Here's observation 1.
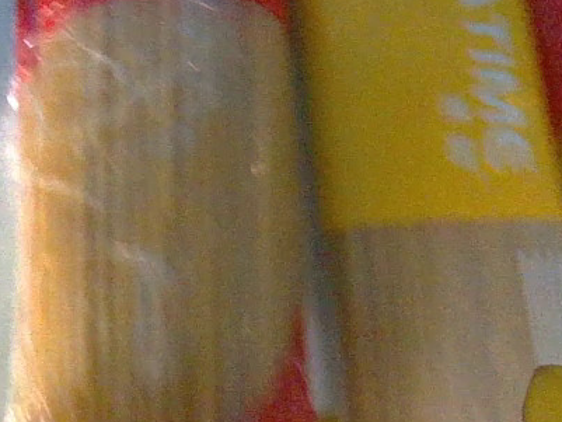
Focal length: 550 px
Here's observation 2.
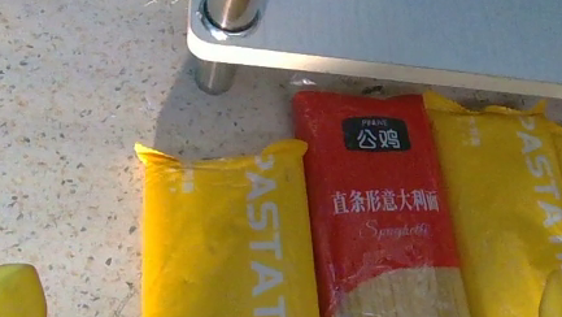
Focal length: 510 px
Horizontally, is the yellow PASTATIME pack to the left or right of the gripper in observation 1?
right

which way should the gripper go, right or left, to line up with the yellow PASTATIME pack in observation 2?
right

